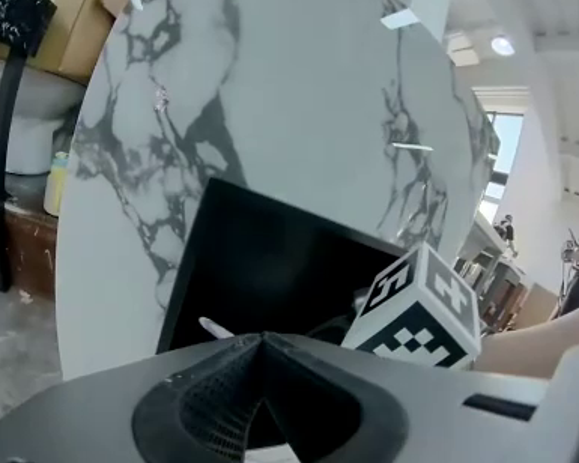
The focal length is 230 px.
What's the camera depth reading for the spot at pixel [271, 96]?
About 5.3 inches
How much depth separates the spot at pixel [239, 92] from the spot at pixel [430, 63]?
About 1.9 inches
Give the 3D distance separating the spot at pixel [130, 233] and the spot at pixel [430, 63].
About 11.8 inches
How far off is the spot at pixel [130, 233] from whoever took this picture?
About 5.1 inches
